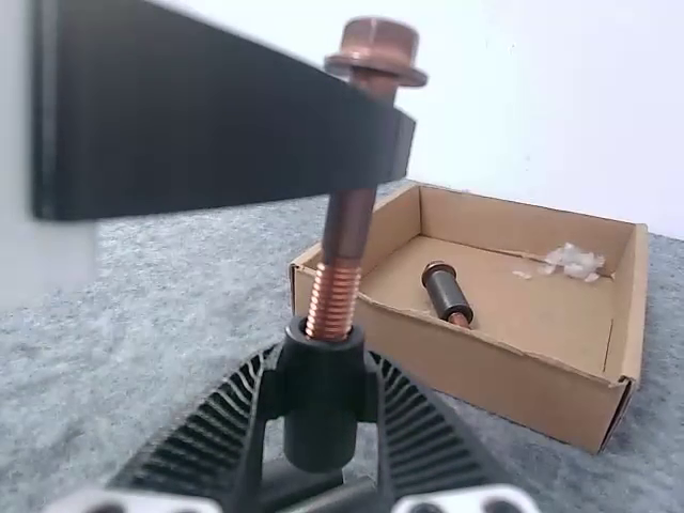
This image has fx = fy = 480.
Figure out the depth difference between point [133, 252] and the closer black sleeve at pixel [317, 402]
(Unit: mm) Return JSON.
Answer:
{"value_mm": 281}
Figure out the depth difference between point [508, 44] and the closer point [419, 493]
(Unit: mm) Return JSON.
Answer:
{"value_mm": 420}
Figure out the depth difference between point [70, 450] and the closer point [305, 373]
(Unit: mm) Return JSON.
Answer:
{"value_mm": 113}
